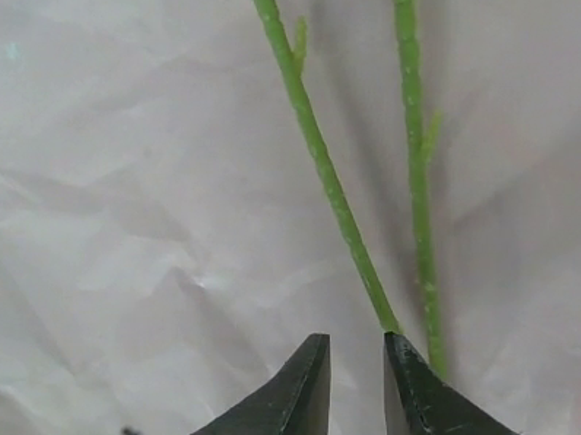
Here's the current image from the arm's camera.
[INFO] the paper seen at (114, 247) distance (gripper tips) (mm): 83
[INFO] the stem seen at (292, 72) ahead of fingertips along the gripper's pointing direction (mm): 71
[INFO] the stem seen at (292, 72) lateral side vs the fingertips: left
